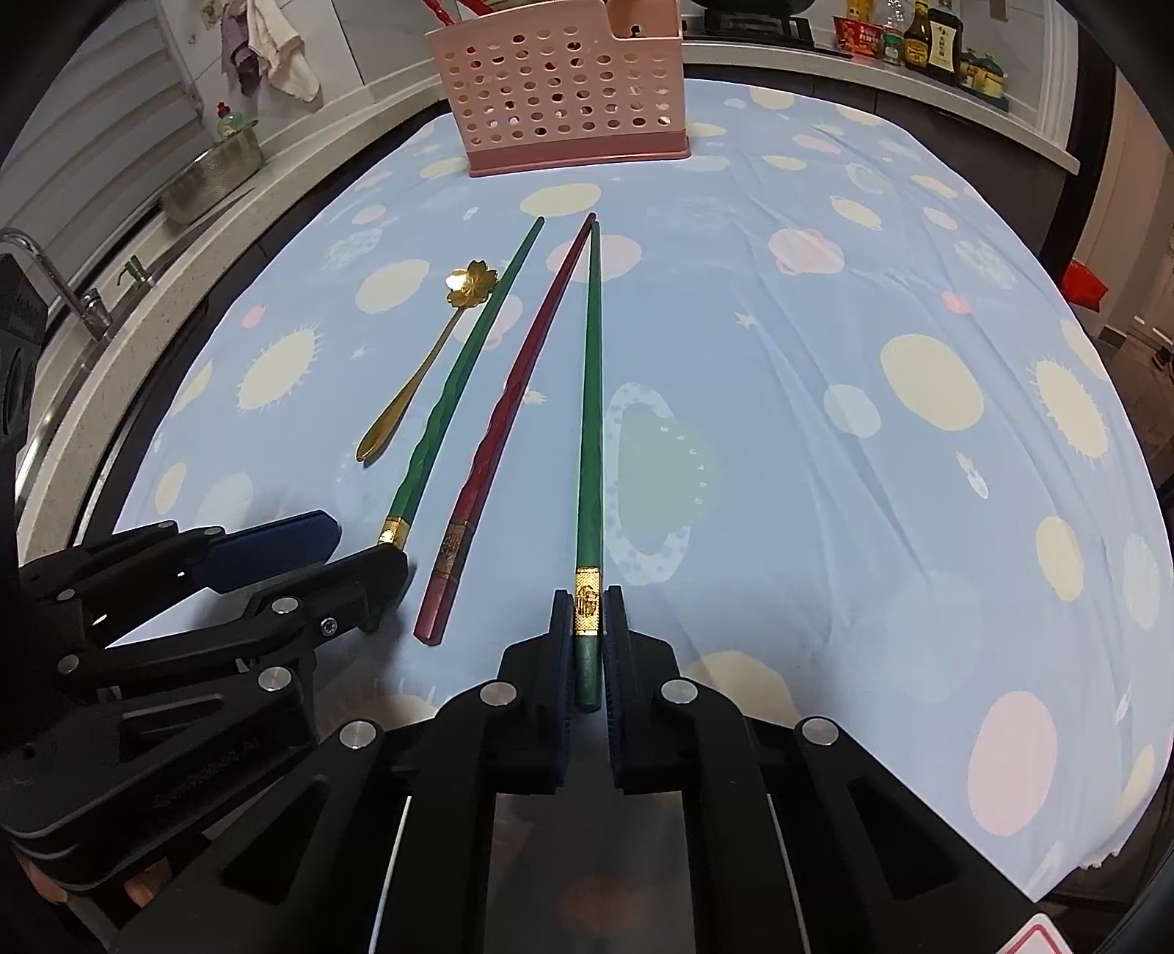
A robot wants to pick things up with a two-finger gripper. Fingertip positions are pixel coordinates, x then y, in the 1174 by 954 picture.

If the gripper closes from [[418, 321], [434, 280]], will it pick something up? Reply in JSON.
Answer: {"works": false, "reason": "misses"}

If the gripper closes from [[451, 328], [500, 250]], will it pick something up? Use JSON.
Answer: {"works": true}

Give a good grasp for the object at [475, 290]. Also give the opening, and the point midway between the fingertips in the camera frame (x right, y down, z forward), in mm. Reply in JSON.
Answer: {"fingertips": [[460, 319], [486, 256]], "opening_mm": 55, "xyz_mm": [-58, -105, 207]}

